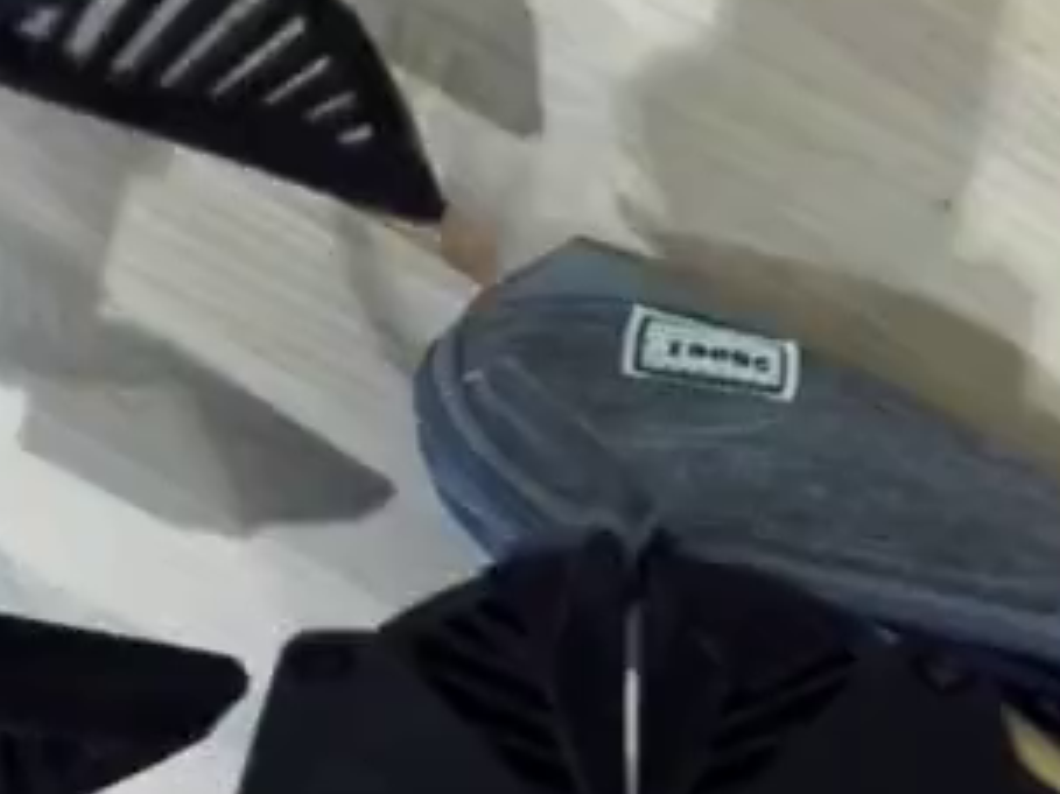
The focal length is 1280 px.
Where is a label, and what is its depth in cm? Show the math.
Pixel: (690, 351)
Opposite edges: (624, 339), (800, 368)
Apparent size = sqrt((800 - 624)^2 + (368 - 339)^2) = 178 px
Real size ≈ 3.8 cm
Depth = focal length * real size / apparent size = 1280 * 3.8 / 178 = 27.3 cm
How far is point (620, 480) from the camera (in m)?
0.238
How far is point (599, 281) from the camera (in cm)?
29.0
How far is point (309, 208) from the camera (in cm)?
30.9
